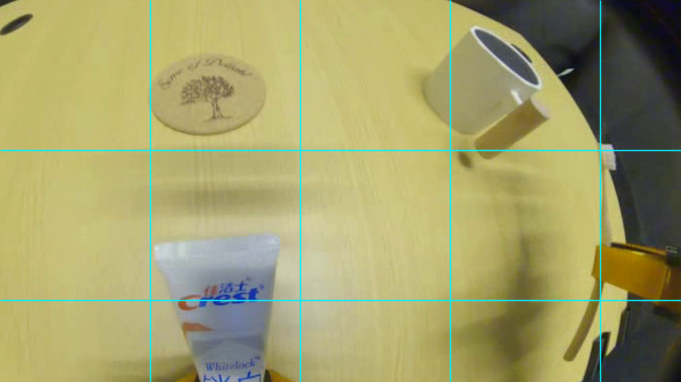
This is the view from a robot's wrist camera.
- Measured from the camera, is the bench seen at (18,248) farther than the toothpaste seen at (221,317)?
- Yes
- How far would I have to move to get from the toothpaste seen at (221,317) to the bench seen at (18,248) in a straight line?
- About 19.6 cm
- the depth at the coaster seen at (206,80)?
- About 24.0 cm
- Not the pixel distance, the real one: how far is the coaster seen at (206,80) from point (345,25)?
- About 20.6 cm
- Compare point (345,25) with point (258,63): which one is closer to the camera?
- Point (258,63)
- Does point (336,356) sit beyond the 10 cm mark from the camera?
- Yes
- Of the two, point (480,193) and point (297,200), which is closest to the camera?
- Point (297,200)
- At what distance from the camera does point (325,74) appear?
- About 28.5 cm
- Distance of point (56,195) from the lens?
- About 15.5 cm
